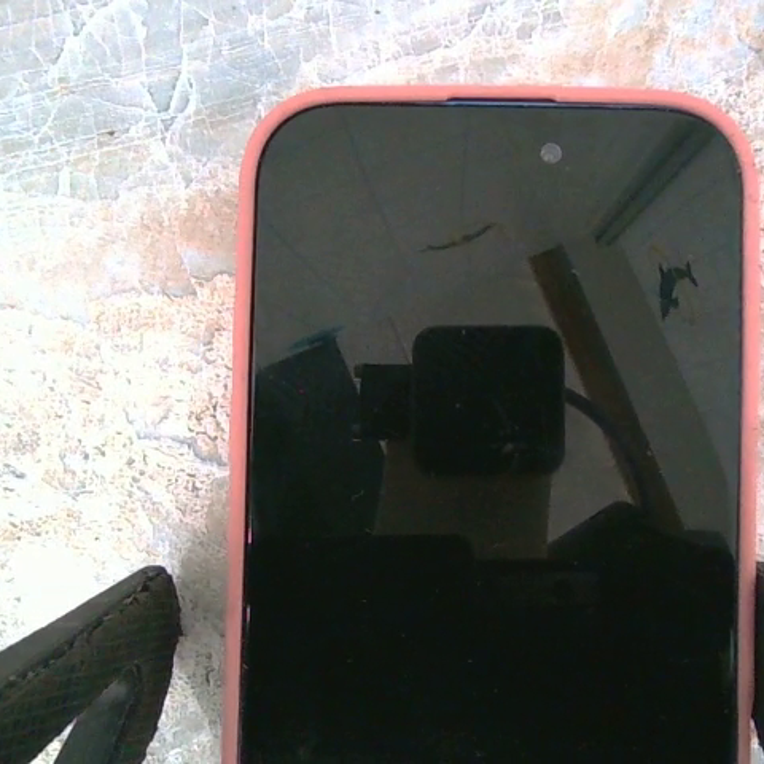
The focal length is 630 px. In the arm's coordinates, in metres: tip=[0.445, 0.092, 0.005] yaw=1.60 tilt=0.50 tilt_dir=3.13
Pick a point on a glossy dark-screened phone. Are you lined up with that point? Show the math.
Glossy dark-screened phone: pixel (492, 553)
Where the gripper would land: (455, 599)
Error right in the picture ≈ 0.005 m
Error up in the picture ≈ 0.009 m
Picture right, in the arm's axes = (cos(yaw), sin(yaw)) = (cos(1.60), sin(1.60)) = (-0.029, 1.000)
Picture up, in the arm's axes = (-sin(yaw), cos(yaw)) = (-1.000, -0.029)
Move = error right × picture right + error up × picture up = 0.005 × (-0.029, 1.000) + 0.009 × (-1.000, -0.029) = (-0.009, 0.005) m
Goal = tip + move = (0.445, 0.092) + (-0.009, 0.005) = (0.436, 0.097) m
Distance to move = √((-0.009)² + 0.005²) = 0.010 m
Lined up (within 0.02 m)? 0.010 < 0.02, so yes
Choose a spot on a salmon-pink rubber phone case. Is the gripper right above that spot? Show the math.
Salmon-pink rubber phone case: pixel (397, 94)
Where the gripper would land: (455, 599)
Error right in the picture ≈ -0.009 m
Error up in the picture ≈ 0.075 m
Picture right, in the arm's axes = (cos(yaw), sin(yaw)) = (cos(1.60), sin(1.60)) = (-0.029, 1.000)
Picture up, in the arm's axes = (-sin(yaw), cos(yaw)) = (-1.000, -0.029)
Move = error right × picture right + error up × picture up = -0.009 × (-0.029, 1.000) + 0.075 × (-1.000, -0.029) = (-0.075, -0.011) m
Goal = tip + move = (0.445, 0.092) + (-0.075, -0.011) = (0.370, 0.081) m
Distance to move = √((-0.075)² + (-0.011)²) = 0.076 m
Lined up (within 0.02 m)? 0.076 ≥ 0.02, so no
